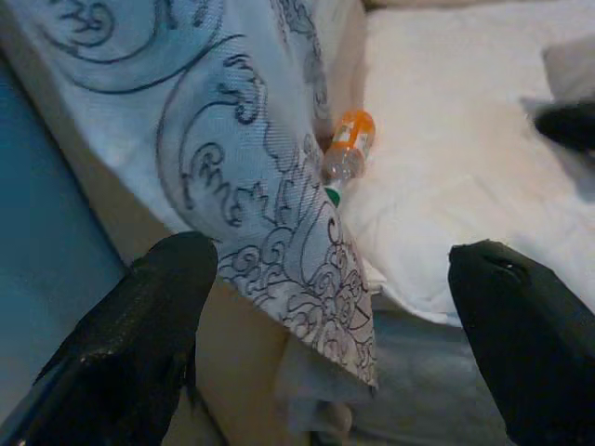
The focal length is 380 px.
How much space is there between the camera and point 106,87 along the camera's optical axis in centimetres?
14.6

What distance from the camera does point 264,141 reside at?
0.610 feet

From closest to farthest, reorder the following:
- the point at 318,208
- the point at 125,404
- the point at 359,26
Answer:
the point at 125,404, the point at 318,208, the point at 359,26

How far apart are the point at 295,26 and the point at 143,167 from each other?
0.736ft

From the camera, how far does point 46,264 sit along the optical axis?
0.817ft

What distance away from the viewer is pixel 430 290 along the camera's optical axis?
1.256ft

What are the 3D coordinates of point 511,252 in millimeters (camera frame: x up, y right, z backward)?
(-6, 47, -84)

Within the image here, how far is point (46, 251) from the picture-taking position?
0.247 m

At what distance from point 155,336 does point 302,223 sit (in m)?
0.163

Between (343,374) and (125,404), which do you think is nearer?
(125,404)

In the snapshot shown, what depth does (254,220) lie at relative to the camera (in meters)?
0.199

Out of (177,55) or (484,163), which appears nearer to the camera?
(177,55)

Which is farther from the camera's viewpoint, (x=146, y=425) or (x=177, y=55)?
(x=177, y=55)

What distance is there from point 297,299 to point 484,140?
420 mm

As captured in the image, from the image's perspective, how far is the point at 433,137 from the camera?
1.783 ft

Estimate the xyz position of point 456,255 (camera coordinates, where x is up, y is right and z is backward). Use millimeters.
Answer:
(-8, 40, -96)

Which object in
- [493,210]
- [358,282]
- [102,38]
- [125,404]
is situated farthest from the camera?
[493,210]

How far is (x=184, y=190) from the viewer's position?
172 mm

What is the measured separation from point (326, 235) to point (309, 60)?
207 mm

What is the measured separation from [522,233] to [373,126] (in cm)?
22.8

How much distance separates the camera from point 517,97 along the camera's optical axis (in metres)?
0.614

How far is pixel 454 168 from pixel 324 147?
16.9 cm

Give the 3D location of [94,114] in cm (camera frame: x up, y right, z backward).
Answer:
(4.3, -8.1, -14.7)
